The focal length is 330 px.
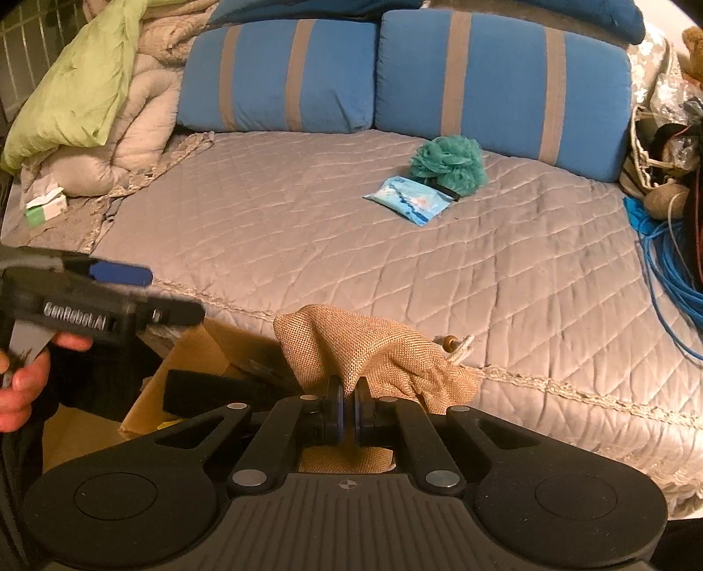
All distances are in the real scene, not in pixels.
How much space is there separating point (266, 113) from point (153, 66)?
1.346 ft

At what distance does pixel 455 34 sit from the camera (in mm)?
473

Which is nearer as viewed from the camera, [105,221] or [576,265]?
[576,265]

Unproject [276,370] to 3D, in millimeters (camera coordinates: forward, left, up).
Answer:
(317, 71, -65)

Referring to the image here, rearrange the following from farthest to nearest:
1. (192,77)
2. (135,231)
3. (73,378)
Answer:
(192,77) > (135,231) > (73,378)

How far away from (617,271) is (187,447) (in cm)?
49.6

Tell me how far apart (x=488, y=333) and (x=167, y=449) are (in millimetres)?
302

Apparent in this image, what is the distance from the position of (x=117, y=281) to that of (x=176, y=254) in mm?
245

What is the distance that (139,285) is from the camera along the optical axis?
0.230 metres

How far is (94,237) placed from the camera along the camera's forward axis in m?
0.510

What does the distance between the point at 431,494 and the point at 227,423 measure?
0.181 ft

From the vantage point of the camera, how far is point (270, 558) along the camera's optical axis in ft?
0.128

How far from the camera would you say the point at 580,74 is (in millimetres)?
398

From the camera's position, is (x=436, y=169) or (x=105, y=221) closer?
(x=436, y=169)

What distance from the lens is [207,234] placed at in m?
0.455

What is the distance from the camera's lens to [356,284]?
1.184 ft

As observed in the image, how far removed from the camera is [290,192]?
0.516 m

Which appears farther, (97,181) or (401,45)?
(97,181)

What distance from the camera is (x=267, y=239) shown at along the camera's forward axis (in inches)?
16.91

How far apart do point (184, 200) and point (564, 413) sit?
0.668 meters

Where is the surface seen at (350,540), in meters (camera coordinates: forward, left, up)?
(0.044, -0.001, -0.039)

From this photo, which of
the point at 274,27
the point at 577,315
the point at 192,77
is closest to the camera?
the point at 577,315

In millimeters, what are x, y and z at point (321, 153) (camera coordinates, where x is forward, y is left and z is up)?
(608, 53, 302)
